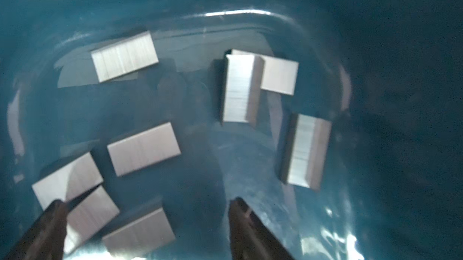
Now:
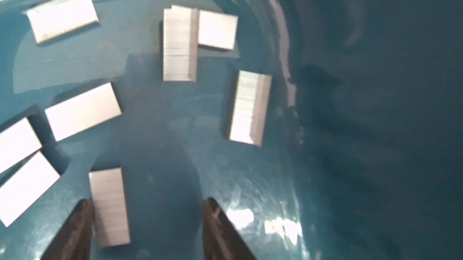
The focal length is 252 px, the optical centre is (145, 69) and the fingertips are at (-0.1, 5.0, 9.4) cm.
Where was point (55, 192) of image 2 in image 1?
[114, 223]
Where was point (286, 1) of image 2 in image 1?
[350, 51]
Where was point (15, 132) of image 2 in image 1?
[78, 166]
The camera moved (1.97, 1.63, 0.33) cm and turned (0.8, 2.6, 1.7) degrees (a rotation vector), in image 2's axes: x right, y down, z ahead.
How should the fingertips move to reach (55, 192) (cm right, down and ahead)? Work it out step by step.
Match in image 1: (114, 223)
Lens distortion: small
With the camera's turn undone = (114, 223) rotated by (-0.8, -2.6, -1.7) degrees = (107, 230)
Shift in x = 107 - 55 = 52 px
Pixels from centre = 107 - 145 = -38 px
Depth = (focal length · move right - pixels from centre · move ahead) / shift = (252 · 1.97 - (-38) · 0.33) / 52 = (496.44 - (-12.54)) / 52 = 508.98 / 52 = 9.8 cm
Right of the camera ≈ -3.5 cm
Down from the camera ≈ 4.5 cm
Offset = (right, down, depth) - fingertips = (-3.5, 4.5, 9.8) - (-0.1, 5.0, 9.4) = (-3.4, -0.5, 0.4) cm
Would closing now pinch that exact spot? maybe
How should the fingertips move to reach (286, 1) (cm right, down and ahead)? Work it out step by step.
Match in image 1: (350, 51)
Lens distortion: small
With the camera's turn undone = (350, 51) rotated by (-0.8, -2.6, -1.7) degrees = (331, 49)
Shift in y = 49 - 1 = 48 px
Pixels from centre = 49 - 69 = -20 px
Depth = (focal length · move down - pixels from centre · move ahead) / shift = (252 · 1.63 - (-20) · 0.33) / 48 = (410.76 - (-6.6)) / 48 = 417.36 / 48 = 8.7 cm
Right of the camera ≈ 4.9 cm
Down from the camera ≈ -2.2 cm
Offset = (right, down, depth) - fingertips = (4.9, -2.2, 8.7) - (-0.1, 5.0, 9.4) = (5.0, -7.2, -0.7) cm
Would closing now pinch that exact spot? no
